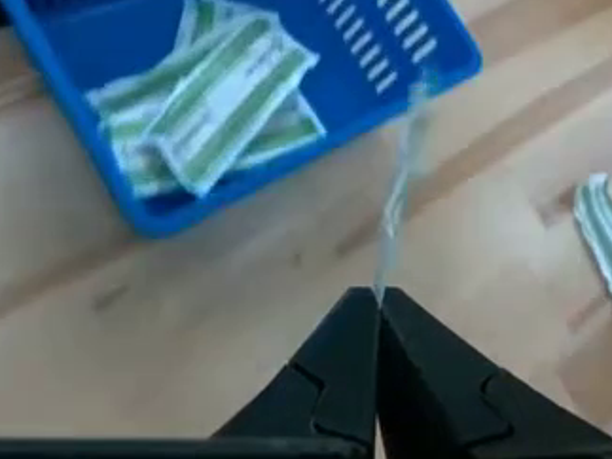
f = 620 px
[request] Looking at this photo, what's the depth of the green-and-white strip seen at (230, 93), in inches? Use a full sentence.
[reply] The range from the camera to the green-and-white strip seen at (230, 93) is 9.3 inches.
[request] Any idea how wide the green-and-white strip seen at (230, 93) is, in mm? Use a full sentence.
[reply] Width-wise, the green-and-white strip seen at (230, 93) comes in at 34 millimetres.
